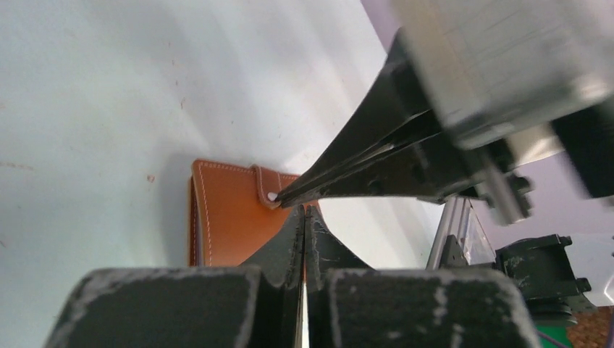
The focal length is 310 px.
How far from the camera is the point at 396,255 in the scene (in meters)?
0.357

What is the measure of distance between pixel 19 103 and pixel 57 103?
0.045ft

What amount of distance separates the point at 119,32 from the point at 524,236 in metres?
0.771

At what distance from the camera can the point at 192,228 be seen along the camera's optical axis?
0.598 ft

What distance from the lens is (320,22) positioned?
1.335ft

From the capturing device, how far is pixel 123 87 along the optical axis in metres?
0.178

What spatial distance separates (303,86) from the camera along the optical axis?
323mm

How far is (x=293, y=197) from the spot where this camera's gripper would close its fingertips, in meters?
0.038

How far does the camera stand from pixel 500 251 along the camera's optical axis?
0.392 m

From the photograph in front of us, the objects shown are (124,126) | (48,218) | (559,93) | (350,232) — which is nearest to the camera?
(559,93)

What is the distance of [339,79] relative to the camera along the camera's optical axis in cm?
39.3

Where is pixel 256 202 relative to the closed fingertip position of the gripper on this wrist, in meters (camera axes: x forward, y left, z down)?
(0.049, 0.032, 0.000)

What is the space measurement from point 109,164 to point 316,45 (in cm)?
29.0

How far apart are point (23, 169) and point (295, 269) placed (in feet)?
0.442

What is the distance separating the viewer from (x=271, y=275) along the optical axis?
0.231ft

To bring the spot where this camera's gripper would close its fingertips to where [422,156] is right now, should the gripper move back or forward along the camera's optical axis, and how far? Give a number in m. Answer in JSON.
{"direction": "back", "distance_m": 0.043}

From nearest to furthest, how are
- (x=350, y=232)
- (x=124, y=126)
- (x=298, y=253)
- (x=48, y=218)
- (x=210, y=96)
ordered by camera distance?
(x=298, y=253), (x=48, y=218), (x=124, y=126), (x=210, y=96), (x=350, y=232)

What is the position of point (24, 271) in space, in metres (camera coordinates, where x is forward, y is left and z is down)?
(0.123, 0.113, 0.038)

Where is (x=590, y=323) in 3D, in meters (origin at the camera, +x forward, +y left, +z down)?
(0.567, -0.516, 0.272)

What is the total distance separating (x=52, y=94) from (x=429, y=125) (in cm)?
17.4

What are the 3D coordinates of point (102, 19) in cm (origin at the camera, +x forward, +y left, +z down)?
(18.1, 12.2, -9.1)

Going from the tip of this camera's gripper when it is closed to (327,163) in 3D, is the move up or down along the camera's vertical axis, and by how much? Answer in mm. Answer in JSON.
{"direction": "up", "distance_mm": 24}

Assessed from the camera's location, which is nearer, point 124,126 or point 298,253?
point 298,253

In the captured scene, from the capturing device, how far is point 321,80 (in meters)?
0.358

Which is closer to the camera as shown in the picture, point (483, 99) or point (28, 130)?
point (483, 99)

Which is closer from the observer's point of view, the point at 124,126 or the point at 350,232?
the point at 124,126
